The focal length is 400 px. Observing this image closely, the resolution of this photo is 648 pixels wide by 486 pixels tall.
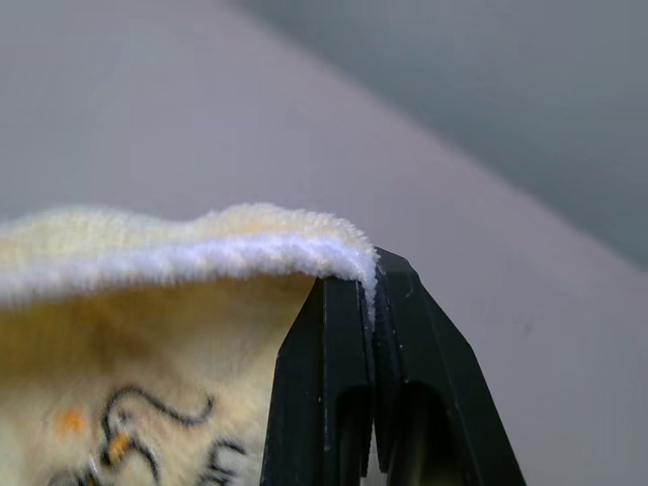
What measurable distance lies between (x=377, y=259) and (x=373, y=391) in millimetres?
28

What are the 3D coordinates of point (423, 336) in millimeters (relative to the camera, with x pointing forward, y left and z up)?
(68, -18, -16)

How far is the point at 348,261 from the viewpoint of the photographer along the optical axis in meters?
0.079

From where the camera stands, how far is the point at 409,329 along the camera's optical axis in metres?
0.069

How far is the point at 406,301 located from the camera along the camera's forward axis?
0.240 feet

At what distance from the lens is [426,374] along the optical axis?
0.063 meters

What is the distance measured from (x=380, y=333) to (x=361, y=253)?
0.057 ft

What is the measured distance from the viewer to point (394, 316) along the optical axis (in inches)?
2.78

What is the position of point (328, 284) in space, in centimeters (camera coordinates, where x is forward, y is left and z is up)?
(7.6, -0.2, -0.8)

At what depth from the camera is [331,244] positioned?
8.2 centimetres

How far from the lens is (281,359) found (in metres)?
0.067

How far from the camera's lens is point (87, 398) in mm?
114

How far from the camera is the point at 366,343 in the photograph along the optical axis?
68 millimetres

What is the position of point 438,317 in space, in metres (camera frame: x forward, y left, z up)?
(0.072, -0.022, -0.014)
